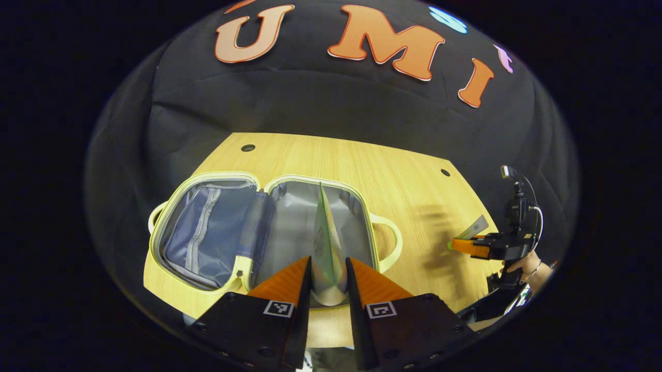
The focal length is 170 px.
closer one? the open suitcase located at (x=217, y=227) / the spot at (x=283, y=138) open suitcase located at (x=217, y=227)
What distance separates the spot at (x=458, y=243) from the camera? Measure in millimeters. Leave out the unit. 261
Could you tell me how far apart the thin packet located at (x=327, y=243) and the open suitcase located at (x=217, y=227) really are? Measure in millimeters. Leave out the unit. 274
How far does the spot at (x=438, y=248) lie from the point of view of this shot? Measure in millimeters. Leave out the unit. 343
